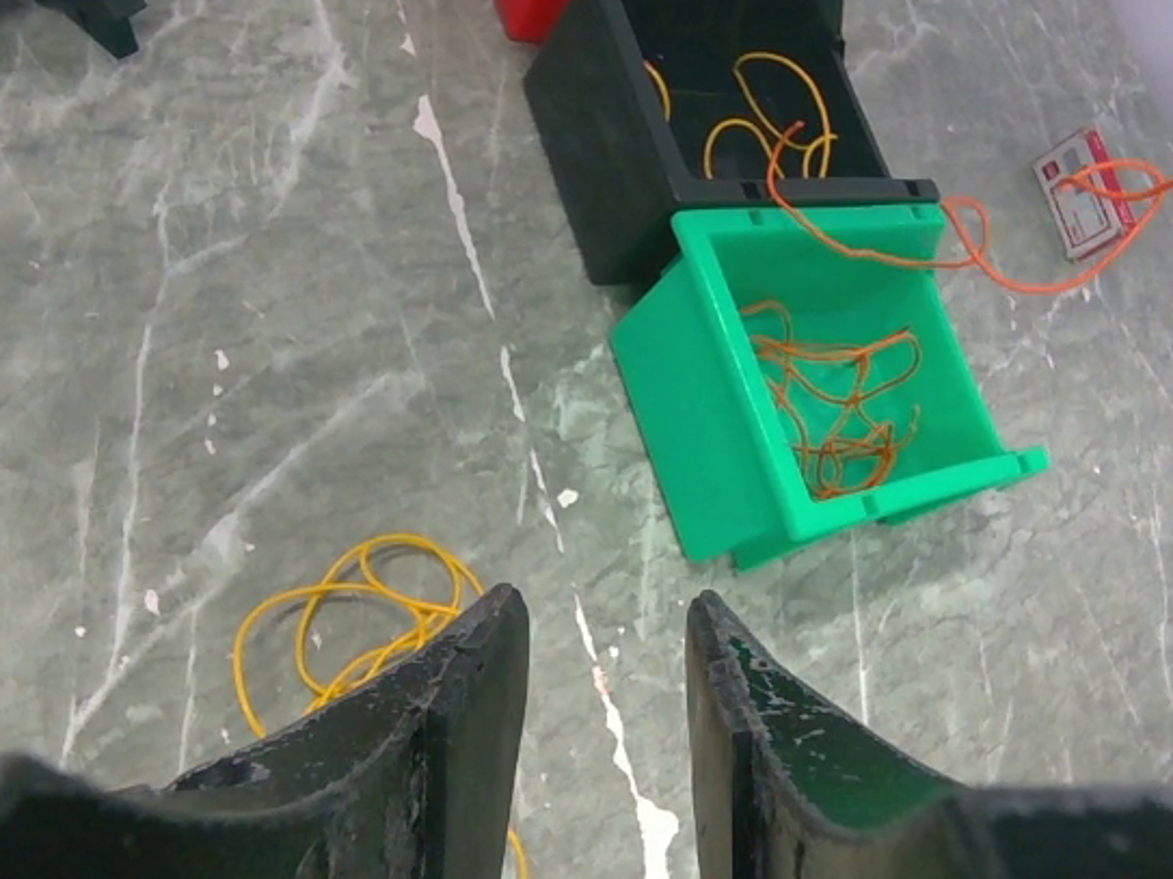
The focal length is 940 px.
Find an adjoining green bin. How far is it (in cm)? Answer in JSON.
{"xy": [718, 433], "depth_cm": 33.4}
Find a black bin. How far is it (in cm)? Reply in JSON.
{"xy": [681, 20], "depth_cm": 39.9}
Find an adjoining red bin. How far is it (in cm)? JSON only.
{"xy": [528, 22], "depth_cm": 39.9}
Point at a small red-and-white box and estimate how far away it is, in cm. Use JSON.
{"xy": [1094, 221], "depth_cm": 56.5}
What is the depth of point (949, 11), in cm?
60.3
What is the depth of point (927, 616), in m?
0.427
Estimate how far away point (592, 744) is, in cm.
32.9
